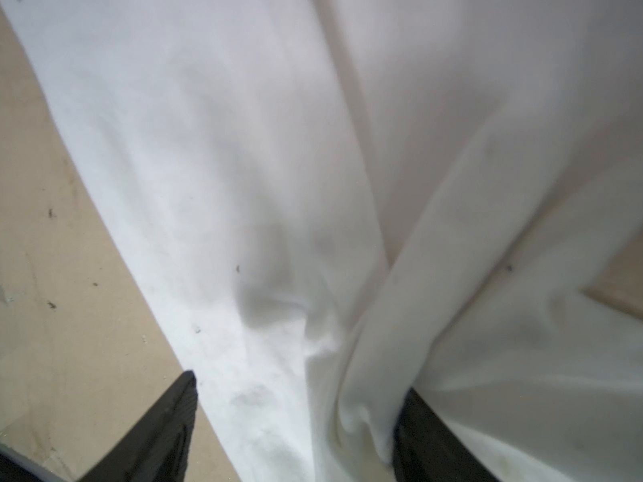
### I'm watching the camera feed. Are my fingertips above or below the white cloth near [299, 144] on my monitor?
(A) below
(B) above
(A) below

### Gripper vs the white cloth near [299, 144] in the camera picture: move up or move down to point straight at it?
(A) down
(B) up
(B) up

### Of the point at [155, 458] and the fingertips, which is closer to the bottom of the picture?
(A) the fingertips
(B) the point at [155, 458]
(B) the point at [155, 458]

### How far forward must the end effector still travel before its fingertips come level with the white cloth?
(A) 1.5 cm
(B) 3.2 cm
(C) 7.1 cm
(B) 3.2 cm

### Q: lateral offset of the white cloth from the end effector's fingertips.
Right by 0.4 cm

